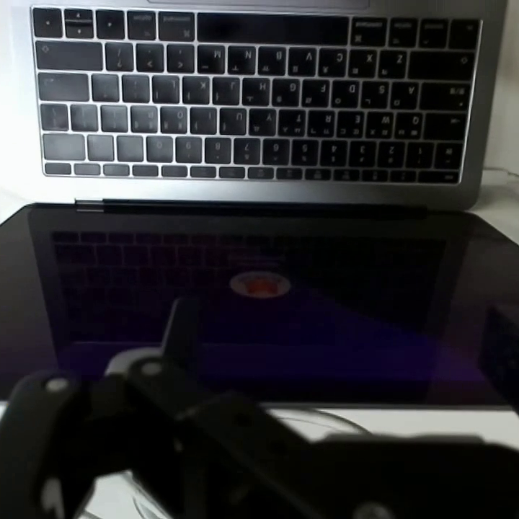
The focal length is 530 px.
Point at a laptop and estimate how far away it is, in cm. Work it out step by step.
Position in the image: (302, 101)
Opposite edges: (23, 105), (490, 105)
Apparent span = 490 - 23 = 467 px
True span ≈ 30.1 cm
Depth = focal length · true span / apparent span = 530 · 30.1 / 467 = 34.2 cm
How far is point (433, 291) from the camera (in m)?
0.245
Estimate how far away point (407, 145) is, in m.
0.349
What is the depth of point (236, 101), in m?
0.339
